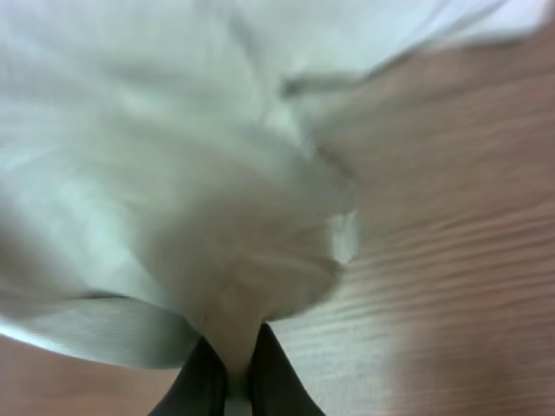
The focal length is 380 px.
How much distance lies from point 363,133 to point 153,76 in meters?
0.153

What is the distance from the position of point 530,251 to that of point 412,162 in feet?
0.342

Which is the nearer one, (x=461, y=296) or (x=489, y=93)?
(x=489, y=93)

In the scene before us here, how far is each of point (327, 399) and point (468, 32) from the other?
28.8 centimetres

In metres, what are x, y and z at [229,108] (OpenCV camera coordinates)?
(-0.035, -0.072, 0.268)

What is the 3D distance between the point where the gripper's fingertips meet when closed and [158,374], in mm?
265

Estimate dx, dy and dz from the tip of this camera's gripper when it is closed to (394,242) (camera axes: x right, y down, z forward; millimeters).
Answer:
(95, -9, 191)

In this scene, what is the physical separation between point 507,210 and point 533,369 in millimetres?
123

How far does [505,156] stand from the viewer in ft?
0.887

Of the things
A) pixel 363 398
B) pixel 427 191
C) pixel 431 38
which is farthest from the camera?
pixel 363 398

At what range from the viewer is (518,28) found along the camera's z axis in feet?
0.831

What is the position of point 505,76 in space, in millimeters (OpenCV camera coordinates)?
(148, -86, 261)

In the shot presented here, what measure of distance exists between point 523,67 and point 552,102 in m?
0.030

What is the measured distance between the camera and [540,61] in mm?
258

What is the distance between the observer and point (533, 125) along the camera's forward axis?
0.266 m

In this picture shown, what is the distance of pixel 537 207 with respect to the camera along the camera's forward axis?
0.276 m

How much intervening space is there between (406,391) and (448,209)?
148 millimetres

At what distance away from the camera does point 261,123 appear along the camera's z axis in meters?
0.271

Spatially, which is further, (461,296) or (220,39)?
(461,296)

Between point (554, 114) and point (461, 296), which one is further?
point (461, 296)

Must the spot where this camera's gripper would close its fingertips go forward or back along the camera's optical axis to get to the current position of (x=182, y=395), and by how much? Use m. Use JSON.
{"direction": "back", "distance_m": 0.037}

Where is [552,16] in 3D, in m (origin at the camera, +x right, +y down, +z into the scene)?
(0.171, -0.120, 0.253)

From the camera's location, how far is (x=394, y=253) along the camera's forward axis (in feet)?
0.942

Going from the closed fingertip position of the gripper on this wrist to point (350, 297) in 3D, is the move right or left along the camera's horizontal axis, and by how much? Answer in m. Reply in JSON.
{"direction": "right", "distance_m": 0.066}

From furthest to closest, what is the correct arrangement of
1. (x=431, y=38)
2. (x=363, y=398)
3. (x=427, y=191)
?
(x=363, y=398), (x=427, y=191), (x=431, y=38)

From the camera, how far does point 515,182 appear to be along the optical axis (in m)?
0.273

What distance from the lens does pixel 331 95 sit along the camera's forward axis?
26.9 centimetres
